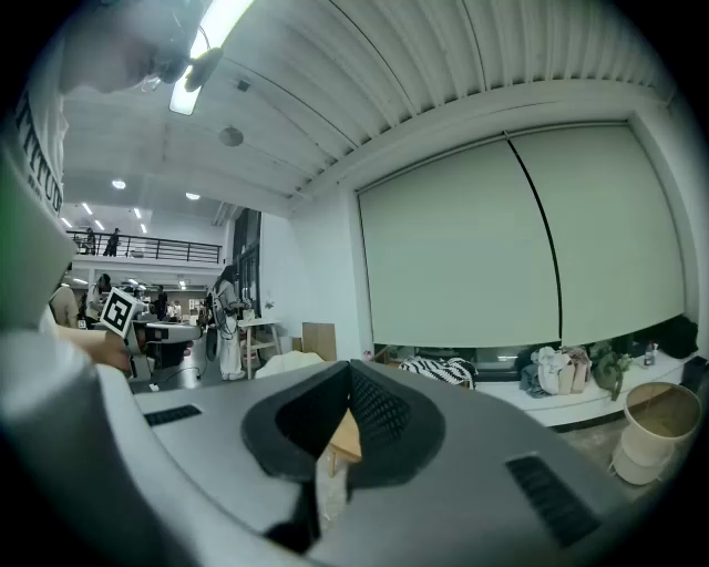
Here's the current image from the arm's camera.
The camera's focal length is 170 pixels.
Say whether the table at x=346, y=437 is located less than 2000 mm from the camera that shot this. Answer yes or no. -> Yes.
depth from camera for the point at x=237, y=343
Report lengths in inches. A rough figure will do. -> The camera is 76 in from the point at x=237, y=343.
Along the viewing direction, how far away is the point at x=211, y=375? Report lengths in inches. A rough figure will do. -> The camera is 71 in from the point at x=211, y=375.
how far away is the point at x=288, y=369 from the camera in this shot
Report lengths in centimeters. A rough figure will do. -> That's 186 cm.
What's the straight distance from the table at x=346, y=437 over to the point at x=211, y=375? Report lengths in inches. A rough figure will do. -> About 89 in.
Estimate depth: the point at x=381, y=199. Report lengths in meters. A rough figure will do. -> The camera is 1.80 m from the point at x=381, y=199.
